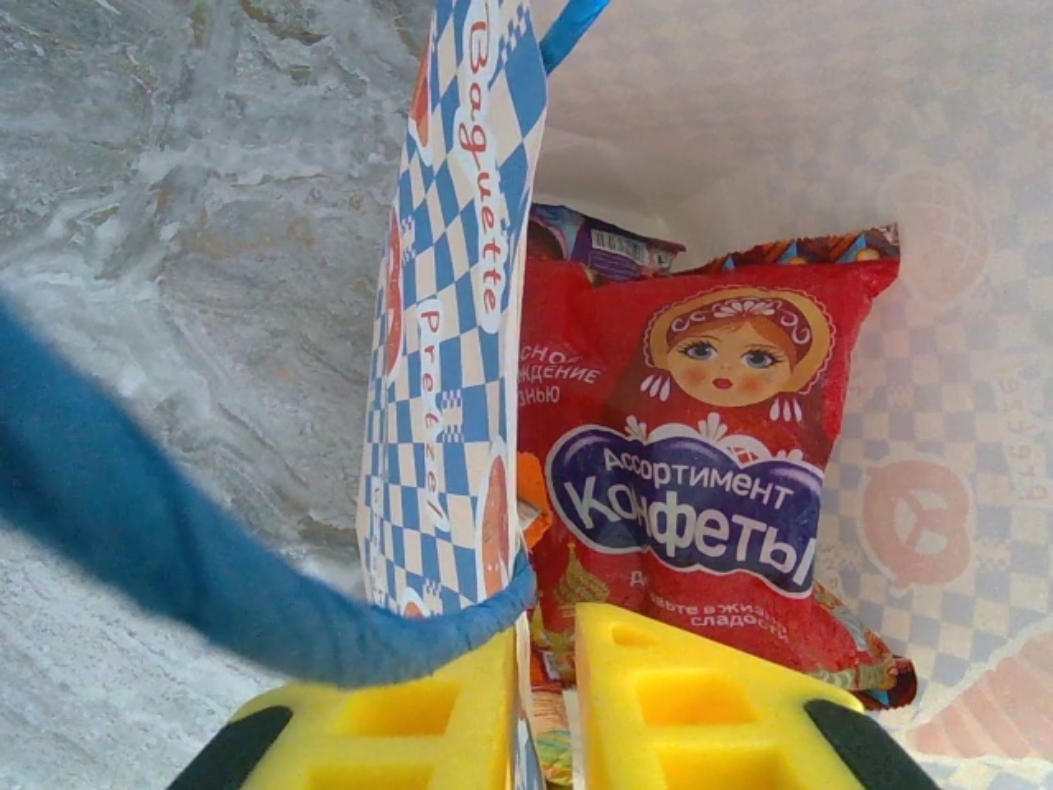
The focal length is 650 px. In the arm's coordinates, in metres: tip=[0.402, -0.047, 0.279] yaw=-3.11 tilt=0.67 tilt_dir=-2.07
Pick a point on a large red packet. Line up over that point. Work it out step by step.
Large red packet: pixel (681, 399)
Going straight down, the gripper lands at: (356, 519)
Error right in the picture ≈ 0.101 m
Error up in the picture ≈ 0.051 m
Picture right, in the arm's axes = (cos(yaw), sin(yaw)) = (cos(-3.11), sin(-3.11)) = (-1.000, -0.032)
Picture up, in the arm's axes = (-sin(yaw), cos(yaw)) = (0.032, -1.000)
Move = error right × picture right + error up × picture up = 0.101 × (-1.000, -0.032) + 0.051 × (0.032, -1.000) = (-0.099, -0.054) m
Goal = tip + move = (0.402, -0.047) + (-0.099, -0.054) = (0.303, -0.101) m
Length of the move = √((-0.099)² + (-0.054)²) = 0.113 m
Lined up before the move (within 0.02 m)? 0.113 ≥ 0.02, so no
